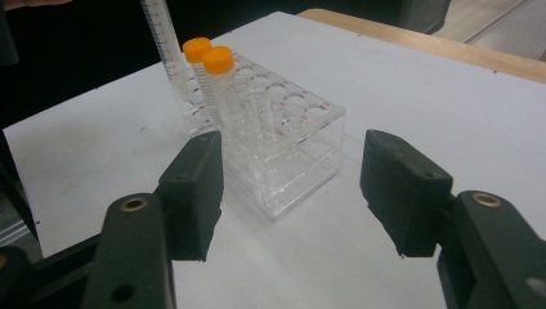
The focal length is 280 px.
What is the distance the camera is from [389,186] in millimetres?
85

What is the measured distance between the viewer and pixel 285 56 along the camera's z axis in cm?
43.2

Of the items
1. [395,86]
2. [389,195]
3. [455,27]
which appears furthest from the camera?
[455,27]

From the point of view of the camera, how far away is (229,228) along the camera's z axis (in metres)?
0.231

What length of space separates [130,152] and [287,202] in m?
0.189

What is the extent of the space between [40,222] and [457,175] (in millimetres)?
378

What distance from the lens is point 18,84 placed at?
0.512m

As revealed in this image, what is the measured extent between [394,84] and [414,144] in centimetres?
10.9

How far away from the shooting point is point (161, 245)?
56 millimetres

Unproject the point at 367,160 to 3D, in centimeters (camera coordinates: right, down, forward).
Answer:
(3.3, 0.2, 9.7)

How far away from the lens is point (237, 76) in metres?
0.268

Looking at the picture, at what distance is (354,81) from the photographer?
1.196 feet

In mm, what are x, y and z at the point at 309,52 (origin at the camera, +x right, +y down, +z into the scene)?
(57, -158, 433)

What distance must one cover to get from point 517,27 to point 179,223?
2.540 meters

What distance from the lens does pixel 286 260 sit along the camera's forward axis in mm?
207

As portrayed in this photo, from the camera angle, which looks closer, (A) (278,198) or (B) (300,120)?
(B) (300,120)

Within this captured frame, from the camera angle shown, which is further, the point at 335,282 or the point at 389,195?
the point at 335,282
